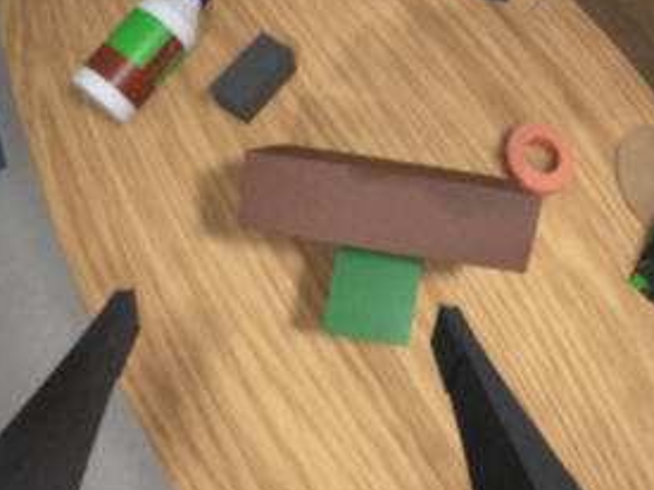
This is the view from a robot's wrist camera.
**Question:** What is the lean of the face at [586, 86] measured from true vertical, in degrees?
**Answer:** 90 deg.

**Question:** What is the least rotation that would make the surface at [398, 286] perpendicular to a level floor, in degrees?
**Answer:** 90 deg.

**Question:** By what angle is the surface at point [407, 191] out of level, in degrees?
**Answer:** 26 deg.

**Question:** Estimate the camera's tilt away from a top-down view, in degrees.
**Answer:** 12 deg.

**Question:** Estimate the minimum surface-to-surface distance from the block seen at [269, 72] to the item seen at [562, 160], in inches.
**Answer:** 7.5 inches.

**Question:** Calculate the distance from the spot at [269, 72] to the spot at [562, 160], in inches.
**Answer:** 9.7 inches.

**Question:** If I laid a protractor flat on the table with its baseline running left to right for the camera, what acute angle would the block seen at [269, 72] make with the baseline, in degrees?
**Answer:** 51 deg.

